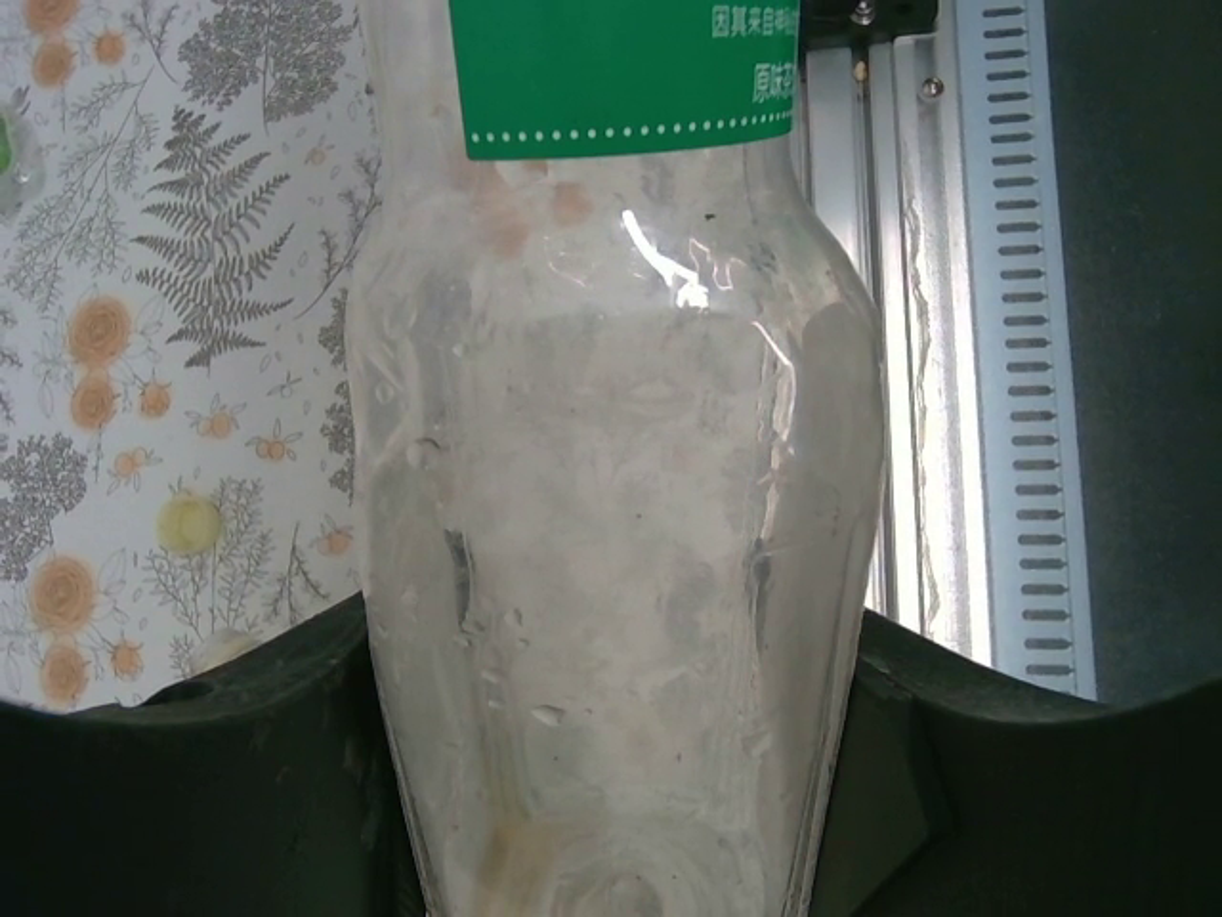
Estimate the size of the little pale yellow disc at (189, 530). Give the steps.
Real size ≈ 3.4 cm
Edge pixels: (189, 491), (189, 554)
Apparent size = 554 − 491 = 63 px
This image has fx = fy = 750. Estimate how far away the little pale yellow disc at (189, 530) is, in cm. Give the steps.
Depth = focal length × real size ÷ apparent size = 750 × 3.4 ÷ 63 = 40.5 cm
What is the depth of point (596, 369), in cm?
6.6
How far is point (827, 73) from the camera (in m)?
0.370
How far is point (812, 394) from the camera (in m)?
0.071
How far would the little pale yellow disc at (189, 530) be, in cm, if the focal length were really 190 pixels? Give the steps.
Depth = focal length × real size ÷ apparent size = 190 × 3.4 ÷ 63 = 10.3 cm
